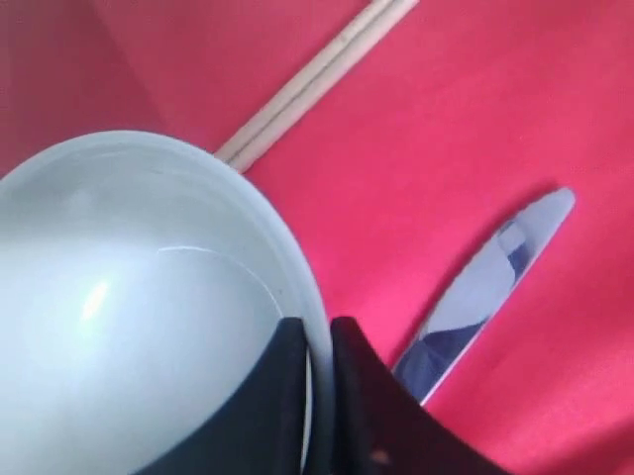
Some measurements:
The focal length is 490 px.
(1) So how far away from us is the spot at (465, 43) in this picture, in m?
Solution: 0.185 m
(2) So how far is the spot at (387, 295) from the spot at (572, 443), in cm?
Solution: 7.1 cm
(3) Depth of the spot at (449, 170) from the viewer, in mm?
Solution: 178 mm
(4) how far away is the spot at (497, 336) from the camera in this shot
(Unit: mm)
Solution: 164 mm
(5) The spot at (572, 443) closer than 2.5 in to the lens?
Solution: Nope
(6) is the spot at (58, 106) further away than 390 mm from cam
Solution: Nope
